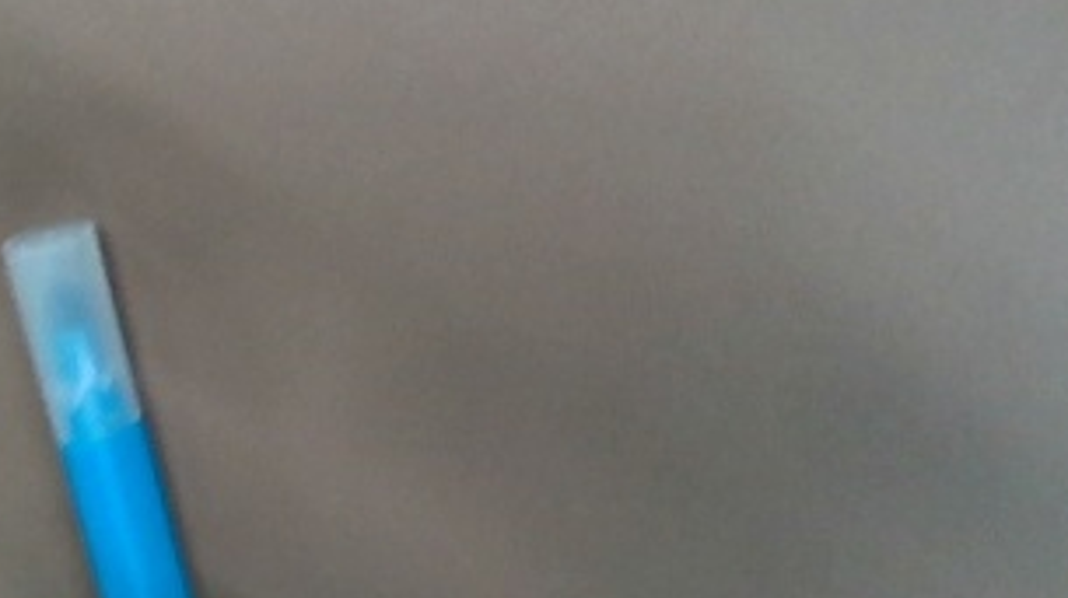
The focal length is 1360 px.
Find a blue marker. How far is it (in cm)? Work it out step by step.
Location: (61, 281)
Edges: (96, 575), (181, 553)
Size in the image = √((181 − 96)² + (575 − 553)²) = 88 px
Physical size ≈ 1.5 cm
Depth = focal length × physical size / size in the image = 1360 × 1.5 / 88 = 23.2 cm
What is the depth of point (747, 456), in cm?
23.4
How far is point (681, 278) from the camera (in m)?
0.23
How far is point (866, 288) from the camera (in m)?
0.22
